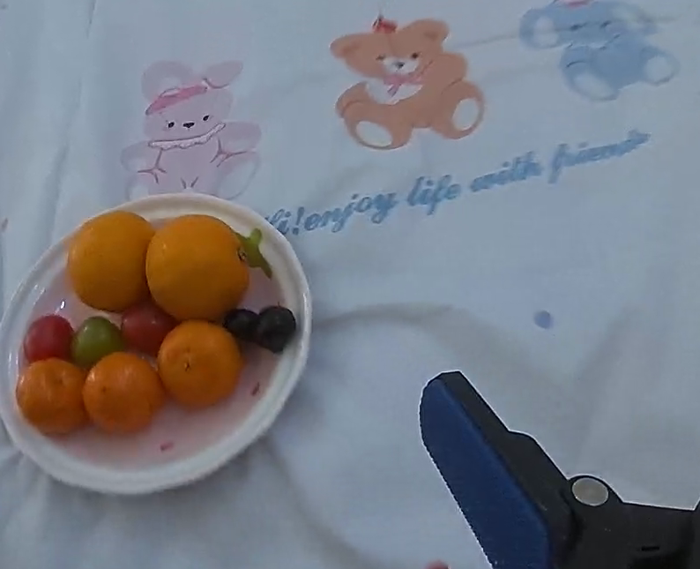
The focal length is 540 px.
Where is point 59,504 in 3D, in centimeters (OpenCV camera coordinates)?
(-15.3, 12.9, 25.6)

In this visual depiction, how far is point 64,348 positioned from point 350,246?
7.14 inches

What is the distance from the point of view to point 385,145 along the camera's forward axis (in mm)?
349

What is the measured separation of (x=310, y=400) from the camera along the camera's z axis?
0.28 metres

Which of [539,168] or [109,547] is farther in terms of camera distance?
[539,168]

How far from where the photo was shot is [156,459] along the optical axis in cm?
26.7

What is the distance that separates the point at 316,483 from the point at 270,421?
0.04 m

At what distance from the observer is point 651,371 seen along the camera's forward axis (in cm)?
24.7

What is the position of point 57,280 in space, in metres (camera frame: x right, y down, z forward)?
(-0.191, 0.000, 0.322)

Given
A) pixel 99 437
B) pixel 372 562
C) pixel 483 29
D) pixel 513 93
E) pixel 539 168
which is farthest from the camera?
pixel 483 29

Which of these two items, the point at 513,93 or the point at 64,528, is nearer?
the point at 64,528

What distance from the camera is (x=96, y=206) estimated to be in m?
0.36

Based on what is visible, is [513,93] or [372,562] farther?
[513,93]

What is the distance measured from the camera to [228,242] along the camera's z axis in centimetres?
29.3

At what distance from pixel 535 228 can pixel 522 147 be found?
62mm

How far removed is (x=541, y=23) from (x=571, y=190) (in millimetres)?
163

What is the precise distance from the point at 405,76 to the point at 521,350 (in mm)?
217

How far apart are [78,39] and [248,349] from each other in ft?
1.25

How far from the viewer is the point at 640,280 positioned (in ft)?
0.89

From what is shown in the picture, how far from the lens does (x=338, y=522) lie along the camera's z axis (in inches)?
9.44

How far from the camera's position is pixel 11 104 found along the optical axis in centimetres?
42.6

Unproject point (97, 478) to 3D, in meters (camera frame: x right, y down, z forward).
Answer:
(-0.122, 0.103, 0.244)

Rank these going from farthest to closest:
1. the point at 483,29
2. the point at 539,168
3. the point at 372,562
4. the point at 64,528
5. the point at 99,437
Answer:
the point at 483,29 > the point at 539,168 > the point at 99,437 > the point at 64,528 > the point at 372,562
